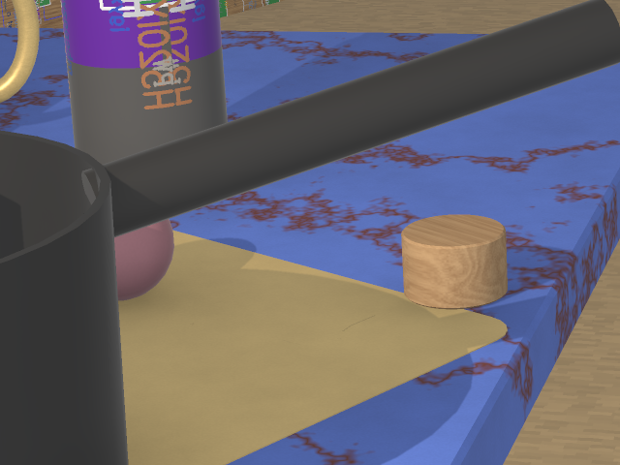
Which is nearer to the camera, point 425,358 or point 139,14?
point 425,358

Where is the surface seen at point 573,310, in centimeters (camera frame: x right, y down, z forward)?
(10.1, 3.0, 84.7)

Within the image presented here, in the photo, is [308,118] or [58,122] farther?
[58,122]

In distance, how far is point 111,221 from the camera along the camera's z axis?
64.1 centimetres

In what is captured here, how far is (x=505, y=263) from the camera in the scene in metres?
0.804

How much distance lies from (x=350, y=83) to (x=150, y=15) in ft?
0.787

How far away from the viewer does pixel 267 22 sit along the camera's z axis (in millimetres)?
5005

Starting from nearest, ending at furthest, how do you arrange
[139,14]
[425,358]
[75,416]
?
[75,416]
[425,358]
[139,14]

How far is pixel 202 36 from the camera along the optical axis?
36.03 inches

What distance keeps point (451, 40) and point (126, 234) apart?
16.66 inches

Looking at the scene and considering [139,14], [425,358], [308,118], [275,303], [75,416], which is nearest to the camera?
[75,416]

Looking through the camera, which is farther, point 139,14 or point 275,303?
point 139,14

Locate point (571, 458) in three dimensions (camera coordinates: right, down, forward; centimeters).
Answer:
(31.6, 27.4, 268.0)

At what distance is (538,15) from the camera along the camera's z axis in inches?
193.40

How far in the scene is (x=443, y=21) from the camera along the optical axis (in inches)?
193.41

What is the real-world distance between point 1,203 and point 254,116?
9.4 centimetres

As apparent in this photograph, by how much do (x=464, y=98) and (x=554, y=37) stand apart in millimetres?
35

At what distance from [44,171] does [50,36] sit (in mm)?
572

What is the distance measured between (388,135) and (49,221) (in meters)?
0.111

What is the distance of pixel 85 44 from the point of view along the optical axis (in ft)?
2.988

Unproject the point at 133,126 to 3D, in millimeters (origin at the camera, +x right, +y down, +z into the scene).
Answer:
(-73, -44, 914)

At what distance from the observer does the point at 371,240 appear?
34.52 inches

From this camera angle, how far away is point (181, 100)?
91.4 centimetres
